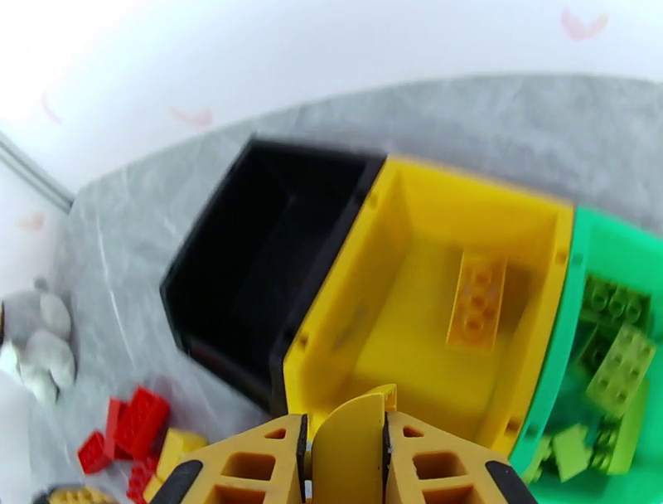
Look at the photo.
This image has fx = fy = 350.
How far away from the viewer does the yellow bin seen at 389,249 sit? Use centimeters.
Approximately 23.1 centimeters.

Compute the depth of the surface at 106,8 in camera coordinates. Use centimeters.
The camera is 23.3 centimeters from the surface at 106,8.

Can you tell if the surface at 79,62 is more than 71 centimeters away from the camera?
No

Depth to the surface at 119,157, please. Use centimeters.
46.5 centimeters or so.

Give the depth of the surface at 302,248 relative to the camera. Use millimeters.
296 millimeters from the camera.

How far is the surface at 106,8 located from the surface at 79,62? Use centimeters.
Roughly 9.8 centimeters.

